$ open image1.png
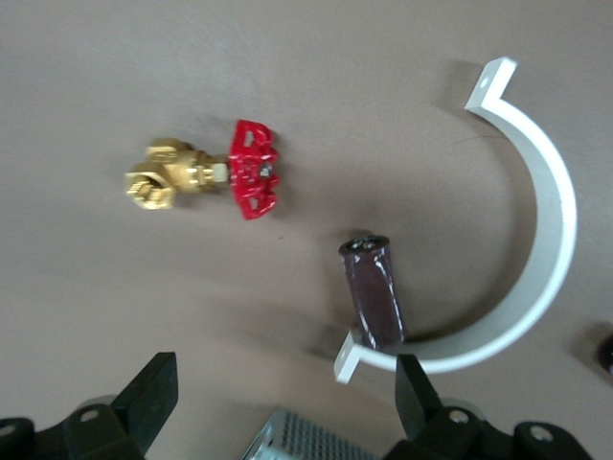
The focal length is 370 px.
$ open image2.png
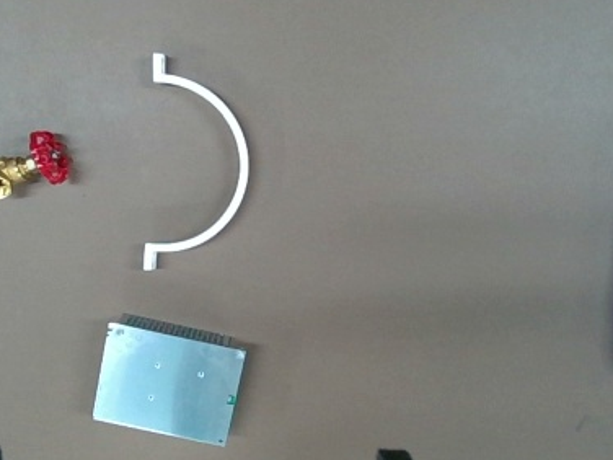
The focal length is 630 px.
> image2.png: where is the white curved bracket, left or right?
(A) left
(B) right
(A) left
